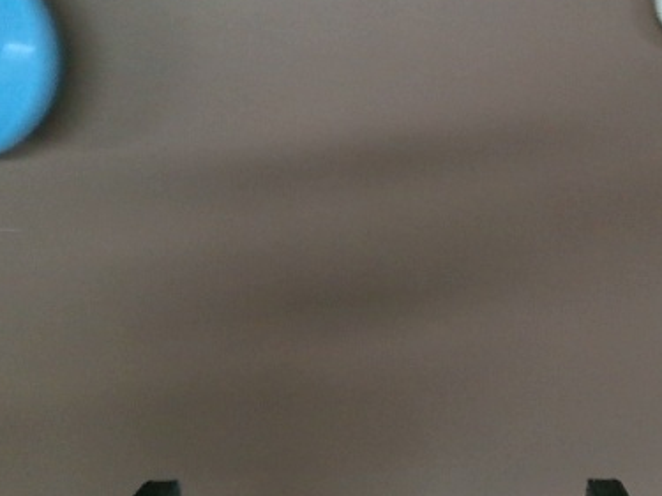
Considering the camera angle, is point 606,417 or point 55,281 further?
point 606,417

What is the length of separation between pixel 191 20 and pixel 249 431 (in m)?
0.306

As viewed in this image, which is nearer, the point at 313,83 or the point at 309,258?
the point at 313,83

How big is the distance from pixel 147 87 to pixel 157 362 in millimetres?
201

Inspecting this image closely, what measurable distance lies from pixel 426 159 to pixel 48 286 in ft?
0.921

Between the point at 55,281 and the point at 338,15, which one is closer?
the point at 338,15

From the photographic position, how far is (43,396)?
54.0 centimetres

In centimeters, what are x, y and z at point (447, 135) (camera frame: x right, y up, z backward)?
(8.2, 7.9, -47.3)

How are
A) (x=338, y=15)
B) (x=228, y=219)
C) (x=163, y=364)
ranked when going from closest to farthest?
(x=338, y=15)
(x=228, y=219)
(x=163, y=364)

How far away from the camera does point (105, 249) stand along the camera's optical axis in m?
0.503

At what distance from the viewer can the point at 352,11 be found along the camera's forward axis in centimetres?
44.8

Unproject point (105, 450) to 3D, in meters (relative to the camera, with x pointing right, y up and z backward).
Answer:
(-0.171, -0.155, -0.554)

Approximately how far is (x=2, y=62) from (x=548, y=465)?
0.498 m

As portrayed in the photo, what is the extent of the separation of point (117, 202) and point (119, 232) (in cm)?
2.2

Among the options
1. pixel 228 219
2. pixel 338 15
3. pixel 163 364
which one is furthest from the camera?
pixel 163 364

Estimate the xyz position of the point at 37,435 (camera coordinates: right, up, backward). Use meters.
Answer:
(-0.218, -0.141, -0.551)

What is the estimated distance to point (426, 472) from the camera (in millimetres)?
560

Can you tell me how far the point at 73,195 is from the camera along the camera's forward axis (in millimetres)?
491

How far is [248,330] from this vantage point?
0.521m

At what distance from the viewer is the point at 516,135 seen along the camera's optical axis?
471 mm

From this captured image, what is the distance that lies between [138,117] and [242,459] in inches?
10.76

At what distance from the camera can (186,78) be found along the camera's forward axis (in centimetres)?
46.4

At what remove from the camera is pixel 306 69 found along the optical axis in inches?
18.14
